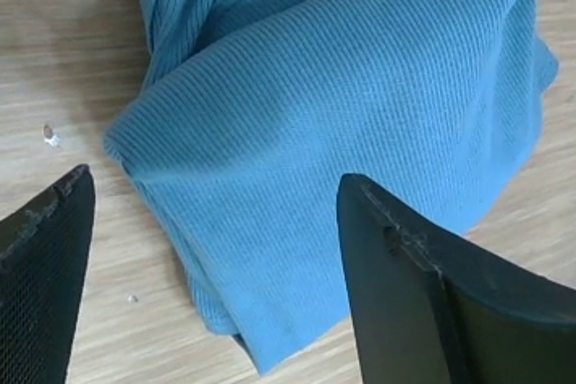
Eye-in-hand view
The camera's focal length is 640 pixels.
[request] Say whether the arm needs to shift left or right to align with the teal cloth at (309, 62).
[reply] Confirmed: right.
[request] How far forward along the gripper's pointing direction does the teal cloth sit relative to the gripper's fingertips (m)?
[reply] That'd be 0.034 metres.
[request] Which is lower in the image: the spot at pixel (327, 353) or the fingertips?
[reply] The spot at pixel (327, 353) is lower in the image.
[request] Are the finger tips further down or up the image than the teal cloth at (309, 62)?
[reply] The finger tips are further down in the image.
